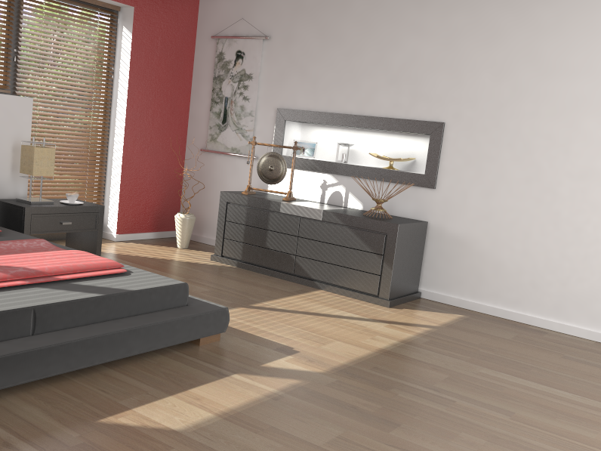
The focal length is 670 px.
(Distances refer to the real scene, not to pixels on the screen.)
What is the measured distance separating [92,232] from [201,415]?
9.99 ft

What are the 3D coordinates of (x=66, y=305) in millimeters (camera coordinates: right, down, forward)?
(-1023, 350, 2911)

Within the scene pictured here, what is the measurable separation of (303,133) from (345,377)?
3317 mm

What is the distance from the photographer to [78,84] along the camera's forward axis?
5767 millimetres

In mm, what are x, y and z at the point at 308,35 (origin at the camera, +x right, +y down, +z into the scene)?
(68, -1641, 5811)

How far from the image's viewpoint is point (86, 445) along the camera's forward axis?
2294 millimetres

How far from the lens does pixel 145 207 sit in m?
6.38

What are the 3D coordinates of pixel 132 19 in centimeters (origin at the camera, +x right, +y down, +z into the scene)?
(-149, -182, 590)

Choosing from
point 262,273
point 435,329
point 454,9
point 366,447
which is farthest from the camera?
point 262,273

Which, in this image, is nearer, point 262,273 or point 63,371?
point 63,371

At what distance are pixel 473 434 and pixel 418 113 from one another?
9.94 ft

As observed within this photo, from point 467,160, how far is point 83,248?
311 cm

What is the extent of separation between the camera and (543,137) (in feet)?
15.5

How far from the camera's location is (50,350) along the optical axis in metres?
2.70

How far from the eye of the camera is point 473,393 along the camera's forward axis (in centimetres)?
328

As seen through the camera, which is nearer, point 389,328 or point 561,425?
point 561,425

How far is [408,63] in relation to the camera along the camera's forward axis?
17.3ft

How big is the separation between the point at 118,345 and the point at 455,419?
1523 millimetres

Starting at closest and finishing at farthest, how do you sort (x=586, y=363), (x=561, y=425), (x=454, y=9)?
(x=561, y=425)
(x=586, y=363)
(x=454, y=9)

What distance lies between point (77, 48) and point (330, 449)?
452cm

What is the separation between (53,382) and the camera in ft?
9.16

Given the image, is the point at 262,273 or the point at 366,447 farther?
the point at 262,273

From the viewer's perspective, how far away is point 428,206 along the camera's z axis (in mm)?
5236
